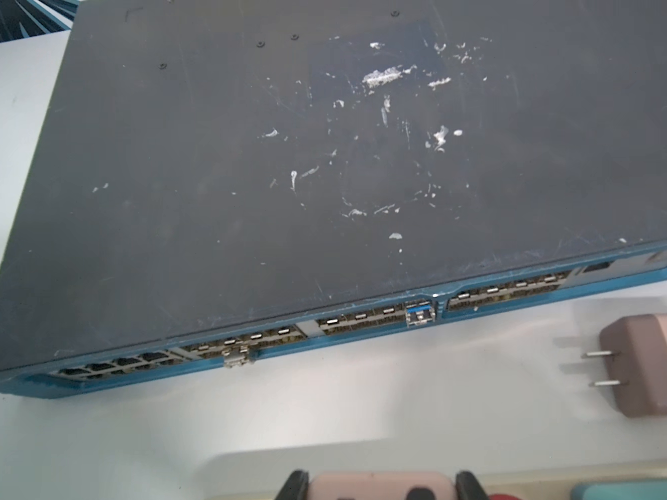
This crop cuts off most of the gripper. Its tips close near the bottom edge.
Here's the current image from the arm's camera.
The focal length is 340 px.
From the tips of the fingers, how far forward along the approach axis is the grey switch at [375, 155]?
A: 6.5cm
B: 13.3cm
Answer: B
How much up or down, in tool terms, separates the jaws' aim from the grey switch at [375, 155]?
A: down by 7.0cm
B: up by 7.0cm
Answer: B
sideways offset the grey switch at [375, 155] vs gripper
In cm, please.
Answer: left by 0.4cm
